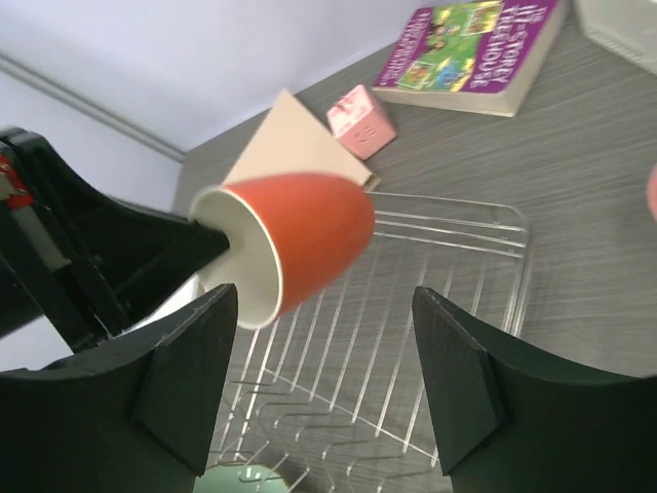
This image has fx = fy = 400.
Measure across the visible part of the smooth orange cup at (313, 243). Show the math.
Physical span ≈ 10.0 cm
Endpoints: (212, 261), (371, 233)
Span in the image = √((371 − 212)² + (261 − 233)²) = 161 px
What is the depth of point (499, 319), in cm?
37.2
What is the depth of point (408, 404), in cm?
40.3
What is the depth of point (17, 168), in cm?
14.3
